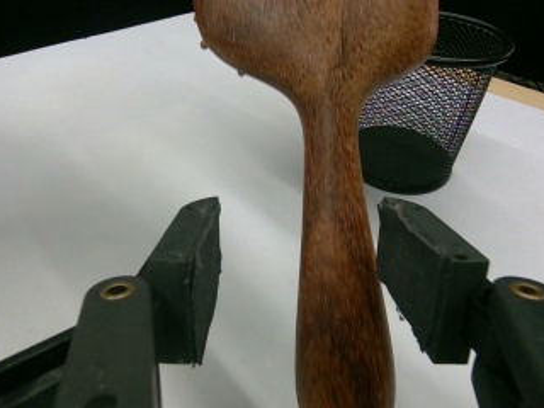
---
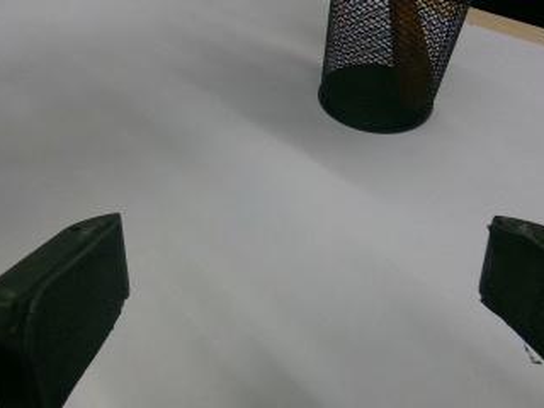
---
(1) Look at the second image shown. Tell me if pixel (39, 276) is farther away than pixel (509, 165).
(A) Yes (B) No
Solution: B
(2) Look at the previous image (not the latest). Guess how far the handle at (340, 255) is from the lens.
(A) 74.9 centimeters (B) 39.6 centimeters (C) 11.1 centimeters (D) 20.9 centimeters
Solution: C
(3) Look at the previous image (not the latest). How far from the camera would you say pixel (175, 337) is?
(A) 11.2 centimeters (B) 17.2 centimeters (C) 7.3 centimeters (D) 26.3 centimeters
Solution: C
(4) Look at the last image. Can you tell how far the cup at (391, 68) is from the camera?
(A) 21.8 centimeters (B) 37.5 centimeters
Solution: A
